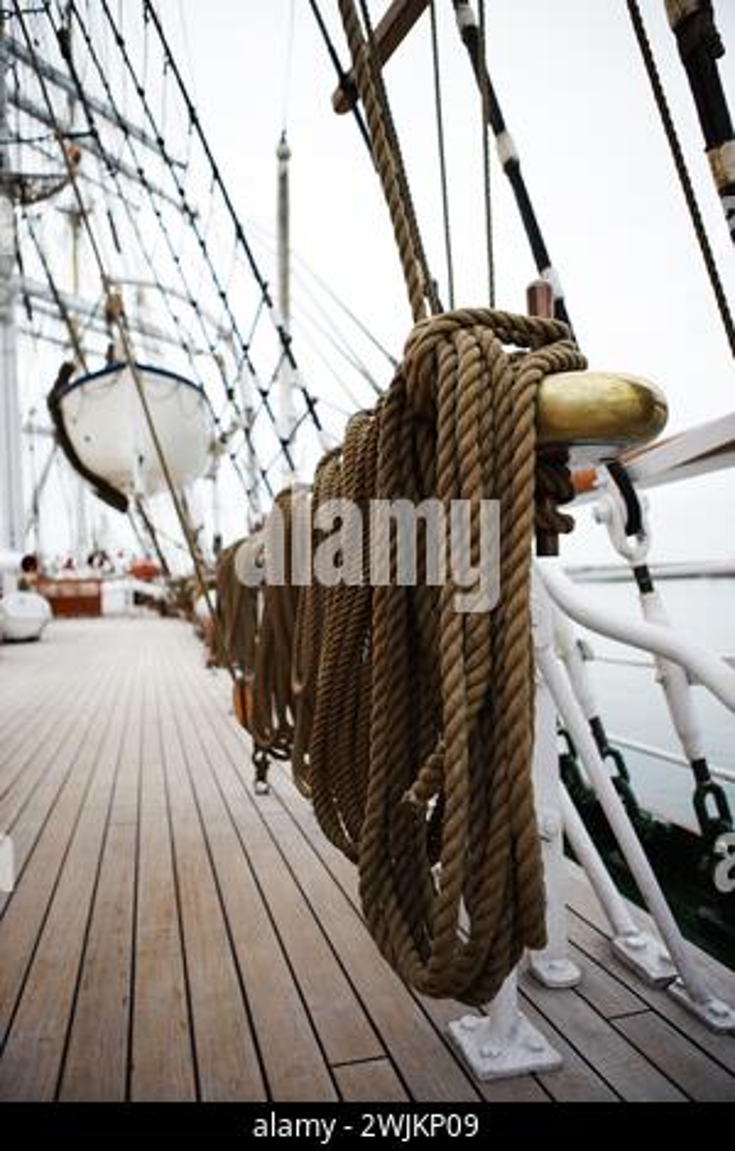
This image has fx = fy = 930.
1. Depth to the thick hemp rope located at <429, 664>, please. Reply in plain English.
The camera is 1.042 meters from the thick hemp rope located at <429, 664>.
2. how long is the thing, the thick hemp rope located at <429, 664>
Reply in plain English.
Around 0.712 meters long.
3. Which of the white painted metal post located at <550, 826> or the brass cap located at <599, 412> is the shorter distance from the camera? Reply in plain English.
I'd say the brass cap.
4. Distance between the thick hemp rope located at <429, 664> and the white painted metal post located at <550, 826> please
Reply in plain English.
My estimate is 0.442 meters.
